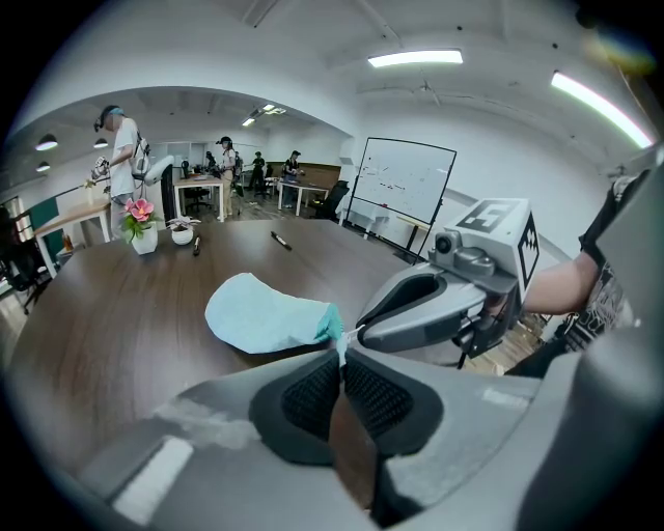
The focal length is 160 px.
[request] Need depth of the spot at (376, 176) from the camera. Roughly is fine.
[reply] 1.8 m
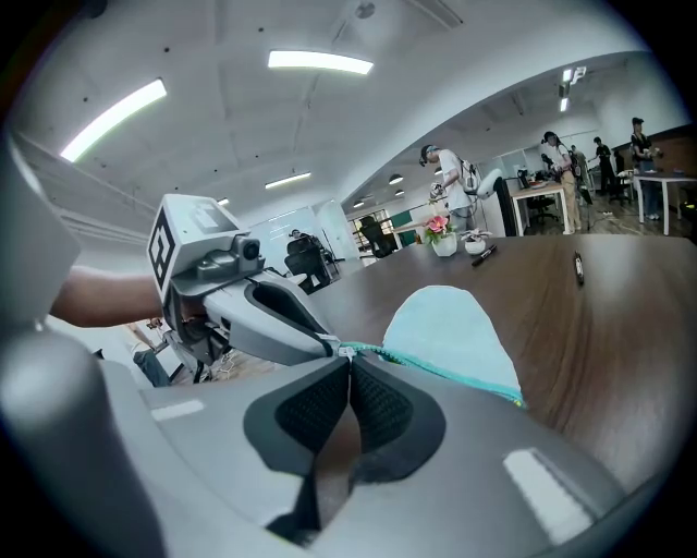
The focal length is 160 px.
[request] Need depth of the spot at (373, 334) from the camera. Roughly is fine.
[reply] 0.3 m
